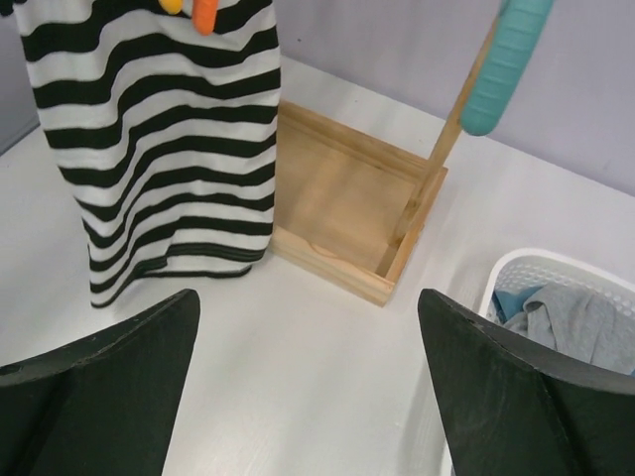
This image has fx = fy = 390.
How far away from the viewer does point column 386, row 458 sit? Answer in centimeters.
Approx. 44.3cm.
From the camera, how far is point column 192, row 307? Answer in centimeters.
Approx. 14.0cm.
From the camera's point of view, is point column 450, row 117 or point column 256, row 253 farther away?
Point column 256, row 253.
